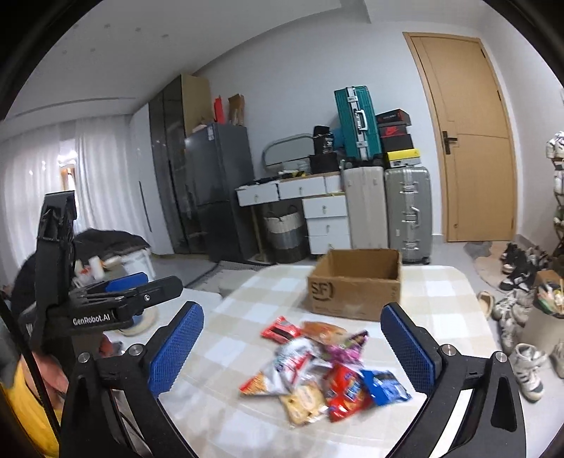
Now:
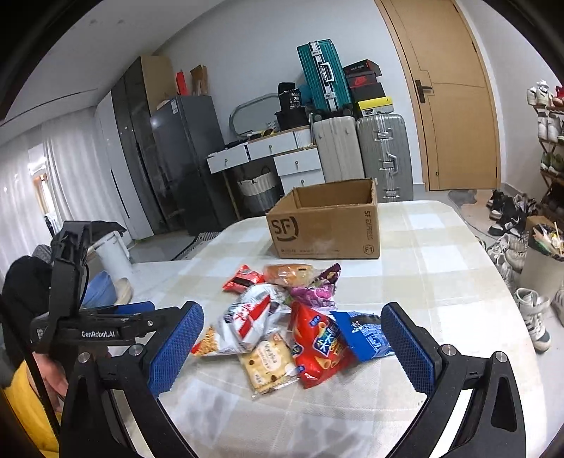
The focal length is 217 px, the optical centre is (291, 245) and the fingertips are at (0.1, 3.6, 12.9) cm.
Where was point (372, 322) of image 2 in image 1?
[388, 378]
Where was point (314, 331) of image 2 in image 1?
[346, 382]
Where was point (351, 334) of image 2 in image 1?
[373, 386]
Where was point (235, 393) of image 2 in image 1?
[275, 424]
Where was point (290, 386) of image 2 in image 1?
[321, 420]
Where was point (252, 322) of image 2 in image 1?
[297, 372]
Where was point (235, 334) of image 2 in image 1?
[284, 380]
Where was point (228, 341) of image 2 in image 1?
[276, 385]
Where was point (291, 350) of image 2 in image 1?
[324, 394]
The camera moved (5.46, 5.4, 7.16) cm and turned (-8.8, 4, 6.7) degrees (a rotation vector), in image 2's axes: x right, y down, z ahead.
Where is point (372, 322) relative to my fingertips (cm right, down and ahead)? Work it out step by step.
Match in image 1: (388, 378)
Lens distortion: too large to triangulate
Estimated depth ≈ 20.6 cm
Right of the camera ≈ 8.4 cm
Down from the camera ≈ 8.1 cm
Offset = (right, down, depth) - fingertips = (8.4, 8.1, 20.6) - (0.1, 3.6, 12.9) = (8.3, 4.5, 7.7) cm
Between the fingers? no
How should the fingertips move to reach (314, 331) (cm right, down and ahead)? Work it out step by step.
Match in image 1: (346, 382)
Lens distortion: too large to triangulate
Estimated depth ≈ 21.2 cm
Right of the camera ≈ 2.4 cm
Down from the camera ≈ 9.0 cm
Offset = (right, down, depth) - fingertips = (2.4, 9.0, 21.2) - (0.1, 3.6, 12.9) = (2.3, 5.4, 8.3) cm
Between the fingers? no
